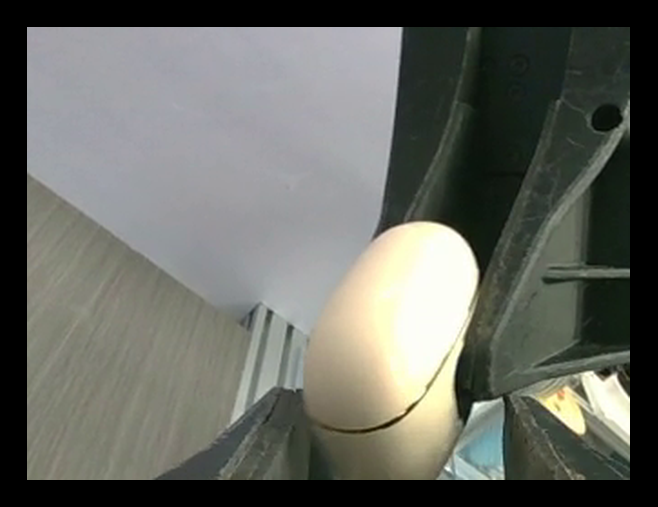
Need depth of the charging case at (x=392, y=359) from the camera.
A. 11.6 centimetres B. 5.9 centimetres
A.
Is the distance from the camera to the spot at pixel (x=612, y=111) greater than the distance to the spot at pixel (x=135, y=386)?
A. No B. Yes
A.
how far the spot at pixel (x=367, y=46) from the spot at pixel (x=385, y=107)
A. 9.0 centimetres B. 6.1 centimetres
B.
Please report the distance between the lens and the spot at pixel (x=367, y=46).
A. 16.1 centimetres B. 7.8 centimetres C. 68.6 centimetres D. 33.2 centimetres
C.
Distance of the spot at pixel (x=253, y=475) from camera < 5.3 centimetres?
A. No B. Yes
A.
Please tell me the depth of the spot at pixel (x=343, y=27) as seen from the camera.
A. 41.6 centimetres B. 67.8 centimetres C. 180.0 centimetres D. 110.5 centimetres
B.
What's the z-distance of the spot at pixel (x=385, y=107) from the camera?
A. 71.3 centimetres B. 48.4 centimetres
A.
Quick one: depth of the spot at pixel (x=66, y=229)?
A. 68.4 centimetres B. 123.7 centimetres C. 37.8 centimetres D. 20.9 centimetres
A.
